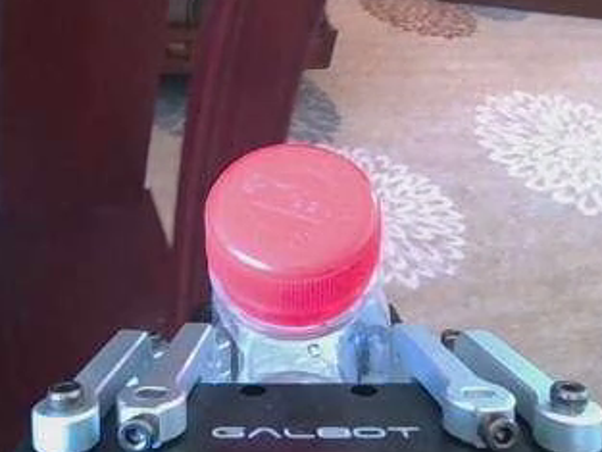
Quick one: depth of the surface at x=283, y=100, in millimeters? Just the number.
484
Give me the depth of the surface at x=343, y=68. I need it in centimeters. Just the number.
151.6
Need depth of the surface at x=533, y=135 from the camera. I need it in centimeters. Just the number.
145.7
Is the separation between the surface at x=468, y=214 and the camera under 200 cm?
Yep.
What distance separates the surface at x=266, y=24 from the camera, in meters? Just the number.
0.438
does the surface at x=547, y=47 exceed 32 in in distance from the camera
Yep.
